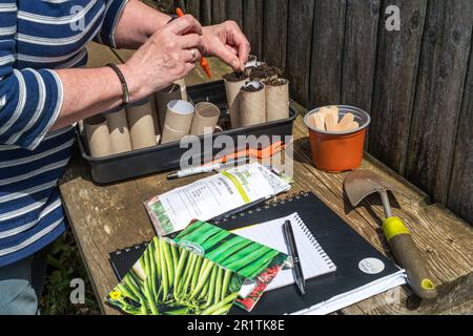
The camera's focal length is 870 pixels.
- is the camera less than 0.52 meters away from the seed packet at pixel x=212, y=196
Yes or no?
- No.
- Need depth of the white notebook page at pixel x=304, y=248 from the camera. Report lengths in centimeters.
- 97.3 centimeters.
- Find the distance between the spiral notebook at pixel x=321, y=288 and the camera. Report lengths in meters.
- 0.917 meters.
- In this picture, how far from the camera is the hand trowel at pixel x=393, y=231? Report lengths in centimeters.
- 97.4 centimeters.
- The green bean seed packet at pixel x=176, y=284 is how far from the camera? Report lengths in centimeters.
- 92.7 centimeters.
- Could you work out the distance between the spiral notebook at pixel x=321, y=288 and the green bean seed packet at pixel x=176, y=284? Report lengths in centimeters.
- 15.5 centimeters.
